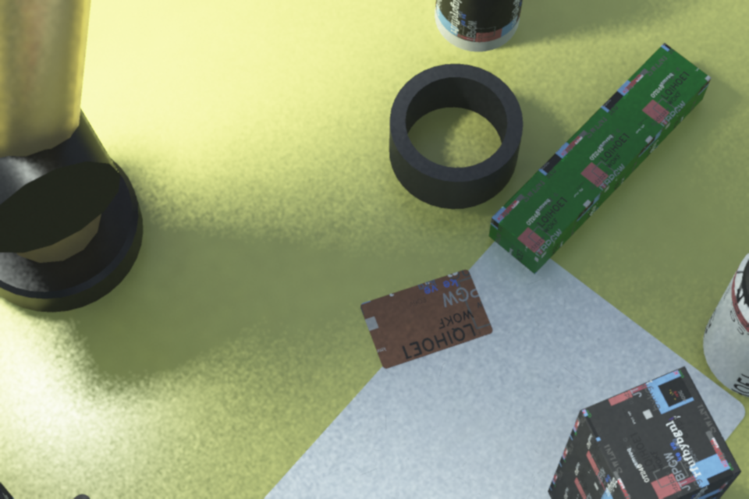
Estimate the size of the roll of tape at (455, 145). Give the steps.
Real size ≈ 11.0 cm
Endpoints: (454, 208), (457, 63)
Size in the image = sqrt((457 - 454)^2 + (208 - 63)^2) = 145 px
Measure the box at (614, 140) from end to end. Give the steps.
Real size ≈ 20.6 cm
Endpoints: (508, 251), (690, 61)
Size in the image = sqrt((690 - 508)^2 + (251 - 61)^2) = 263 px
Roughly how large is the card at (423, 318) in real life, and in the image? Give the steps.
Real size ≈ 8.5 cm
Endpoints: (372, 336), (480, 300)
Size in the image = sqrt((480 - 372)^2 + (336 - 300)^2) = 114 px
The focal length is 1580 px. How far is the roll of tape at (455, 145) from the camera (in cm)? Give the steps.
Depth = focal length * real size / size in the image = 1580 * 11.0 / 145 = 119.9 cm
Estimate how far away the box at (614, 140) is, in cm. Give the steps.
Depth = focal length * real size / size in the image = 1580 * 20.6 / 263 = 123.8 cm
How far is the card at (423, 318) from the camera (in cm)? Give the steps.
Depth = focal length * real size / size in the image = 1580 * 8.5 / 114 = 117.8 cm
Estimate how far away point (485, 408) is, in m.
1.139
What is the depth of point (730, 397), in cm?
114.2
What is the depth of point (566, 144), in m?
1.183
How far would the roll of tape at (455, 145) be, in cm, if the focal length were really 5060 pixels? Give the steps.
Depth = focal length * real size / size in the image = 5060 * 11.0 / 145 = 383.9 cm
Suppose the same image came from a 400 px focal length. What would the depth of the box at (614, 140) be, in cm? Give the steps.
Depth = focal length * real size / size in the image = 400 * 20.6 / 263 = 31.3 cm
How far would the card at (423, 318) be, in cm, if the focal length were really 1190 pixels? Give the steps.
Depth = focal length * real size / size in the image = 1190 * 8.5 / 114 = 88.7 cm
